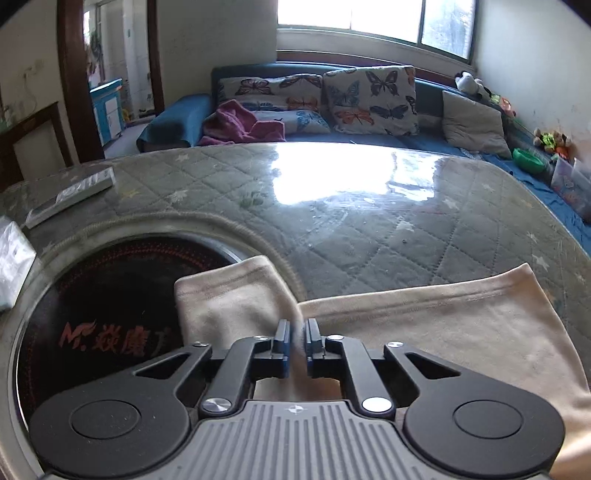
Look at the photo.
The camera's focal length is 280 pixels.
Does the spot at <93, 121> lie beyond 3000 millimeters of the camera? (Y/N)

N.

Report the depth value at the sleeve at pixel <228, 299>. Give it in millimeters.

In camera coordinates, the sleeve at pixel <228, 299> has a depth of 178 millimeters.

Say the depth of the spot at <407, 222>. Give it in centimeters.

The camera is separated from the spot at <407, 222> by 26.6 centimeters.

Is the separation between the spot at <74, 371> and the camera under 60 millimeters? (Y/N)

N.

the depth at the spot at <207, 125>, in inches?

Looking through the camera, the spot at <207, 125> is about 47.6 inches away.

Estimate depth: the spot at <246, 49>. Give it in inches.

The camera sees the spot at <246, 49> at a depth of 53.5 inches.

